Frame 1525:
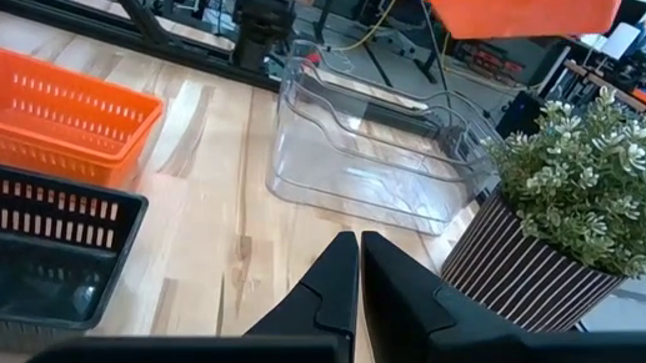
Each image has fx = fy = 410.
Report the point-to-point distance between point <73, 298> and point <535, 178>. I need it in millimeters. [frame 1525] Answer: 331
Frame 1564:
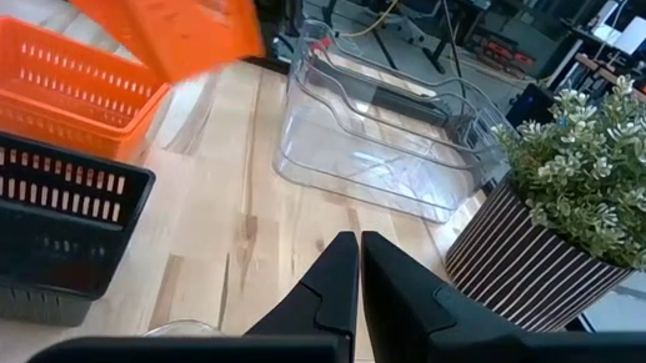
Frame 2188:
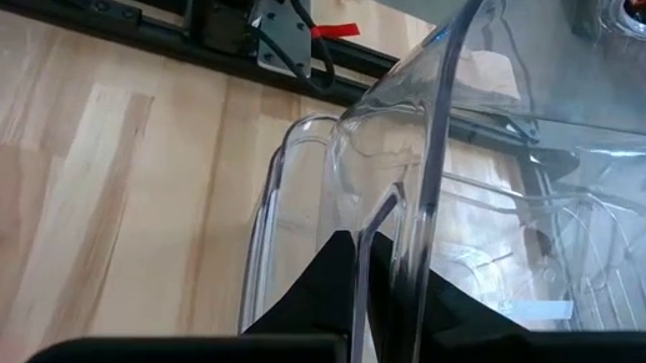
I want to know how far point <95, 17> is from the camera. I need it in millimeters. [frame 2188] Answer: 292
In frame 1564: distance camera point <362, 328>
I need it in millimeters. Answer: 316
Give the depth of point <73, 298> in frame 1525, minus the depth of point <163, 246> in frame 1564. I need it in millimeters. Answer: -42
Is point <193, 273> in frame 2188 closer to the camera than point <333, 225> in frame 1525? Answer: yes
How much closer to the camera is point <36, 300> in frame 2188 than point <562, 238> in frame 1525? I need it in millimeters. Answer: 75
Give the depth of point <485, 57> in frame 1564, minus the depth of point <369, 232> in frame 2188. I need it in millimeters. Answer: 4139
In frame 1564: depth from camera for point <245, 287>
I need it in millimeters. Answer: 303
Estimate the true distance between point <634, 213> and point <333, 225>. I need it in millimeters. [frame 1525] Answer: 254
